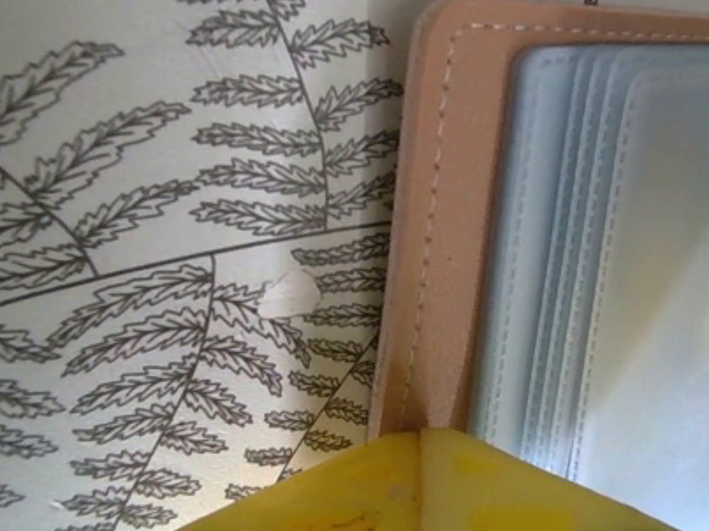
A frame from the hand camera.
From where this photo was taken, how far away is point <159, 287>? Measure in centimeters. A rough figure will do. approximately 7 centimeters
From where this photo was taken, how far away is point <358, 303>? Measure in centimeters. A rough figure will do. approximately 9 centimeters
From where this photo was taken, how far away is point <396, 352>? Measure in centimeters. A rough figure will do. approximately 9 centimeters
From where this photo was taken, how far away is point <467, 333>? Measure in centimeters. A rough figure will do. approximately 9 centimeters
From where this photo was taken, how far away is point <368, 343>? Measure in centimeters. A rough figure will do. approximately 9 centimeters
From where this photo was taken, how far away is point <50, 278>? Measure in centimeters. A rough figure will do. approximately 7 centimeters
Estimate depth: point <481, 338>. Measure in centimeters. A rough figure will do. approximately 9 centimeters
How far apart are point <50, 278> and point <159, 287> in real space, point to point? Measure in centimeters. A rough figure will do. approximately 1 centimeter
